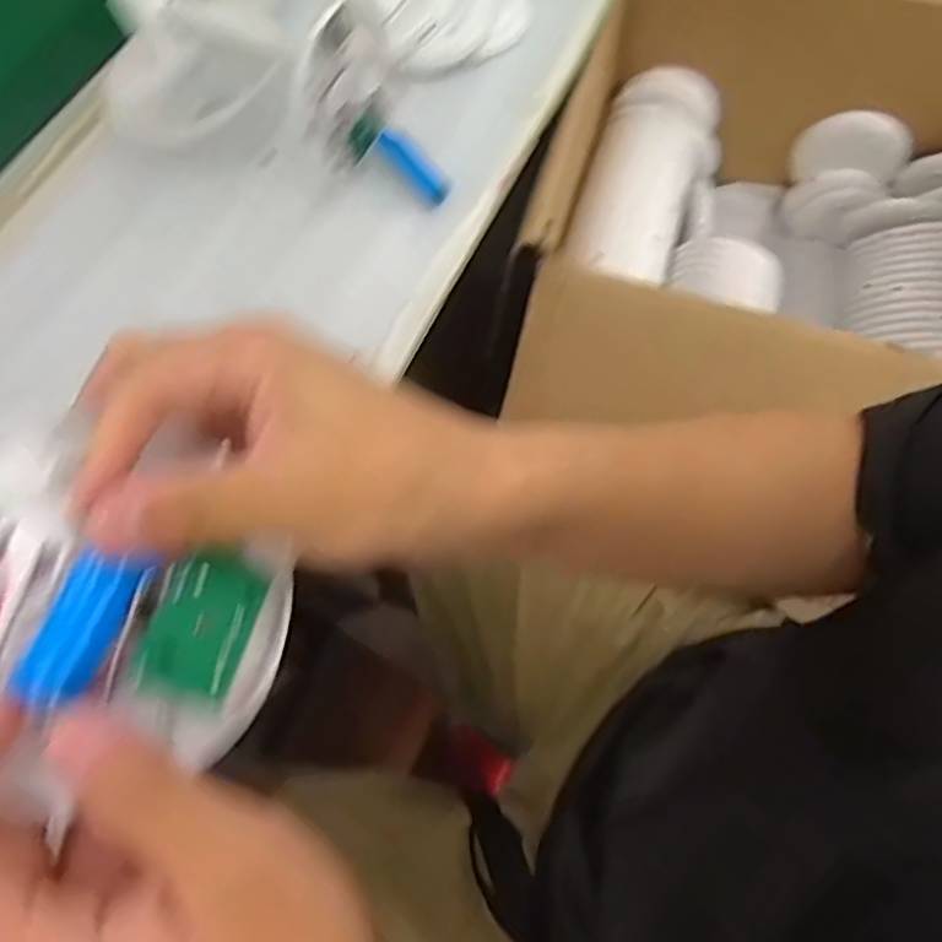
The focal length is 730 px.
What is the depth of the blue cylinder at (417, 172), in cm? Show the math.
Endpoints: (381, 131), (444, 199)
Real span ≈ 6.5 cm
Apparent span = √((444 - 381)² + (199 - 131)²) = 93 px
Depth = focal length × real span / apparent span = 730 × 6.5 / 93 = 51.0 cm
